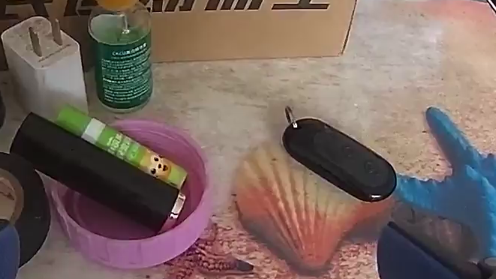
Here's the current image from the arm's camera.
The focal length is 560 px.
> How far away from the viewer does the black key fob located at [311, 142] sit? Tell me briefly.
The estimated depth of the black key fob located at [311, 142] from the camera is 28.6cm.
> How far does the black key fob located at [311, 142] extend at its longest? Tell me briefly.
At its longest, the black key fob located at [311, 142] measures roughly 6.5cm.
